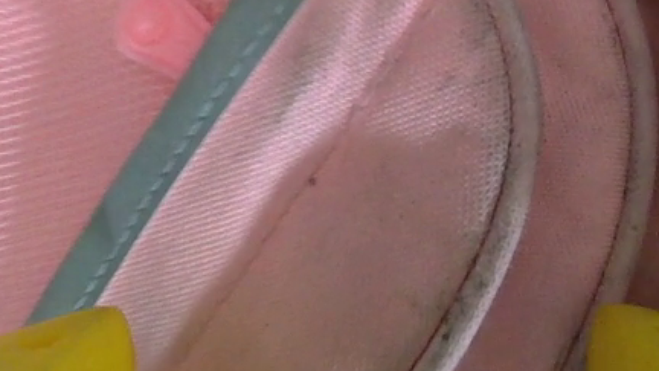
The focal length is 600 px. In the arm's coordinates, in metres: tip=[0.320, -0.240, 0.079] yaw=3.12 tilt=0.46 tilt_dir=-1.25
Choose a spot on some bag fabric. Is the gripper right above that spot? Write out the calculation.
Bag fabric: at (363, 133)
Where the gripper would land: (359, 335)
Gap right in the picture ≈ 0.001 m
Gap up in the picture ≈ 0.032 m
Picture right, in the arm's axes = (cos(yaw), sin(yaw)) = (cos(3.12), sin(3.12)) = (-1.000, 0.022)
Picture up, in the arm's axes = (-sin(yaw), cos(yaw)) = (-0.022, -1.000)
Move = gap right × picture right + gap up × picture up = 0.001 × (-1.000, 0.022) + 0.032 × (-0.022, -1.000) = (-0.002, -0.032) m
Target = tip + move = (0.320, -0.240) + (-0.002, -0.032) = (0.318, -0.272) m
Distance to move = √((-0.002)² + (-0.032)²) = 0.032 m
Lined up (within 0.02 m)? 0.032 ≥ 0.02, so no
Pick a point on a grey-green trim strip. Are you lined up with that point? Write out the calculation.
Grey-green trim strip: at (228, 55)
Where the gripper would land: (359, 335)
Gap right in the picture ≈ -0.019 m
Gap up in the picture ≈ 0.045 m
Picture right, in the arm's axes = (cos(yaw), sin(yaw)) = (cos(3.12), sin(3.12)) = (-1.000, 0.022)
Picture up, in the arm's axes = (-sin(yaw), cos(yaw)) = (-0.022, -1.000)
Move = gap right × picture right + gap up × picture up = -0.019 × (-1.000, 0.022) + 0.045 × (-0.022, -1.000) = (0.018, -0.045) m
Target = tip + move = (0.320, -0.240) + (0.018, -0.045) = (0.338, -0.285) m
Distance to move = √(0.018² + (-0.045)²) = 0.048 m
Lined up (within 0.02 m)? 0.048 ≥ 0.02, so no
